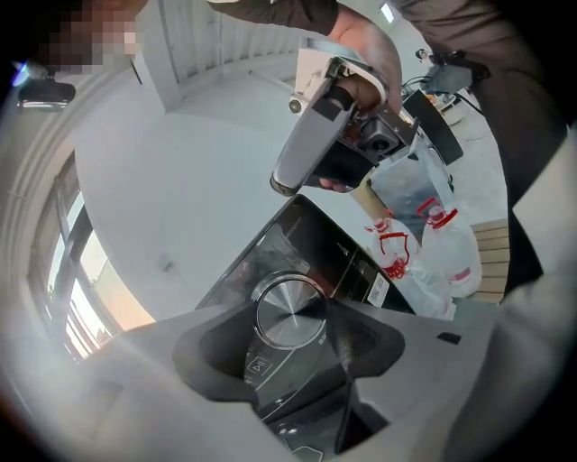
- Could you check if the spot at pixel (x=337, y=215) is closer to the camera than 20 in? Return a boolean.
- False
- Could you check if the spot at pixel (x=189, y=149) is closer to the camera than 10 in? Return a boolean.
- False
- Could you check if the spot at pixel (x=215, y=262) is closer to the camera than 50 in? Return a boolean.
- True
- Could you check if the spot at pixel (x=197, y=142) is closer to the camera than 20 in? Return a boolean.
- False
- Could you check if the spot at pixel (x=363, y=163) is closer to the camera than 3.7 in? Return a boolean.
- False
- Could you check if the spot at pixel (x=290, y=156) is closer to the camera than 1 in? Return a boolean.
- False
